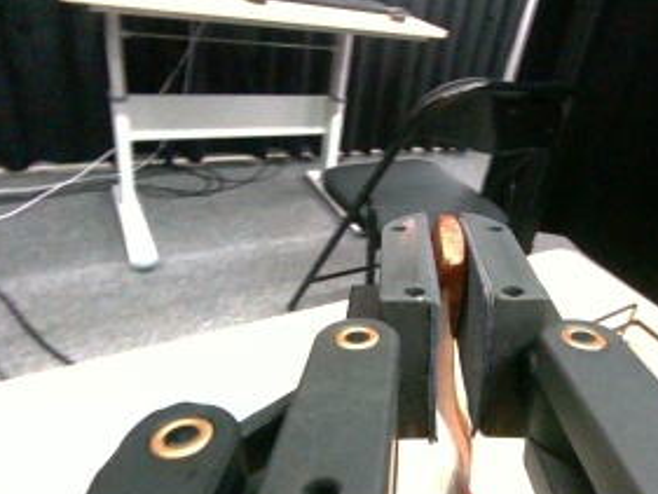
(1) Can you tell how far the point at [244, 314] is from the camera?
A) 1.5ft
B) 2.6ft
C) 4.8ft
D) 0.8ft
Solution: C
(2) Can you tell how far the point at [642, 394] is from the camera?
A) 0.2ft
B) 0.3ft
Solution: A
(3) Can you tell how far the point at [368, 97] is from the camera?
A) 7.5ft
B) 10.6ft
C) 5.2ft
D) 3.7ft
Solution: A
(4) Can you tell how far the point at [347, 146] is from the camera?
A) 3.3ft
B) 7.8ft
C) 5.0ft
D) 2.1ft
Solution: B
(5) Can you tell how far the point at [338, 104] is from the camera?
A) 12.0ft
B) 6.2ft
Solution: B
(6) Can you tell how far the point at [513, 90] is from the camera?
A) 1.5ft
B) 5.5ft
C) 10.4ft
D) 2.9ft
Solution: D
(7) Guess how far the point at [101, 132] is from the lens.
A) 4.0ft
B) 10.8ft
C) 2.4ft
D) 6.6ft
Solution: D
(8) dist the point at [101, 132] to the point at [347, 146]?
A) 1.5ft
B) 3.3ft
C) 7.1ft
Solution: B
